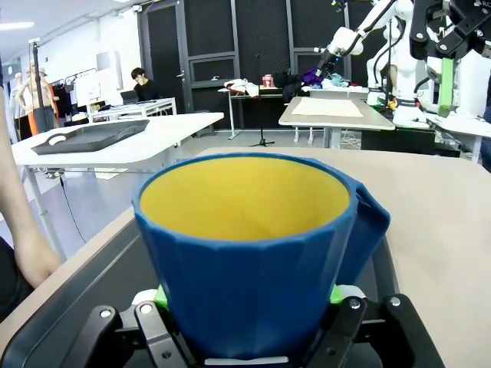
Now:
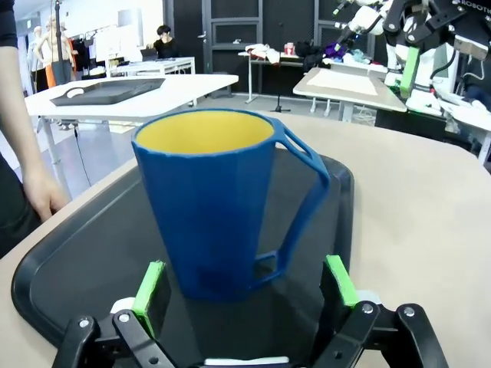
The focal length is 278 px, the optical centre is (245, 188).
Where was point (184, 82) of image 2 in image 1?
[168, 123]
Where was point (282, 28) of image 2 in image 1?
[259, 60]
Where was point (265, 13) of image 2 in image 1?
[240, 46]
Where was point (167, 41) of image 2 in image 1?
[143, 83]
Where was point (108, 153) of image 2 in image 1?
[96, 200]
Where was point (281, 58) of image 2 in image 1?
[260, 91]
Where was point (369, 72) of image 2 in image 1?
[349, 94]
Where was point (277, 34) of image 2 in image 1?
[254, 67]
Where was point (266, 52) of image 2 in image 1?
[245, 86]
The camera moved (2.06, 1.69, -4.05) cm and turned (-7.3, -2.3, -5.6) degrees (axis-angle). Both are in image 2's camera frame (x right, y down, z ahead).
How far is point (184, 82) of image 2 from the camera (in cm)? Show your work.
Same point in image 1: (168, 123)
Lens distortion: too large to triangulate
Depth by eye ≈ 99.0 cm
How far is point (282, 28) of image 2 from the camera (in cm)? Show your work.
Same point in image 1: (259, 60)
Lens distortion: too large to triangulate
Depth by eye ≈ 396.1 cm
